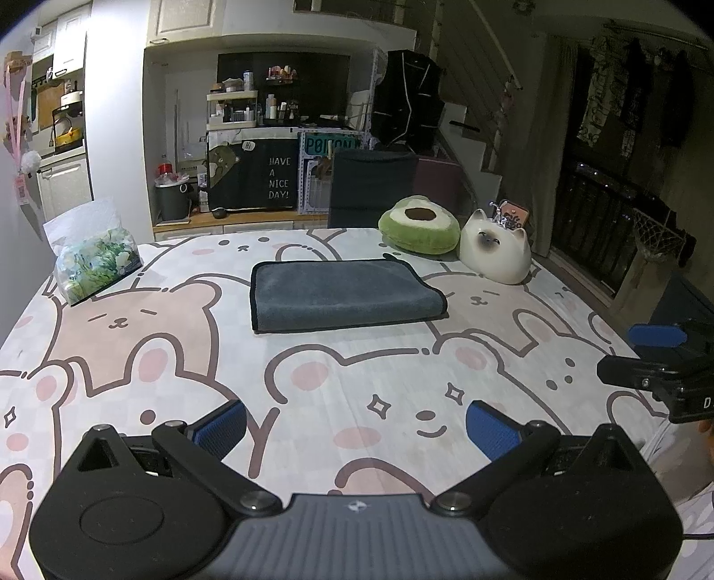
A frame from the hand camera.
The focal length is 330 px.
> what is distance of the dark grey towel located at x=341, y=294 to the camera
52.8 cm
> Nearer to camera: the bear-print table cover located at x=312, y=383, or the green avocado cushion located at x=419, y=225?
the bear-print table cover
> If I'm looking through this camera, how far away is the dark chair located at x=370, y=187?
131.8 cm
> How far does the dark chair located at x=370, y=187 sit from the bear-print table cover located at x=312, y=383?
113.7 cm
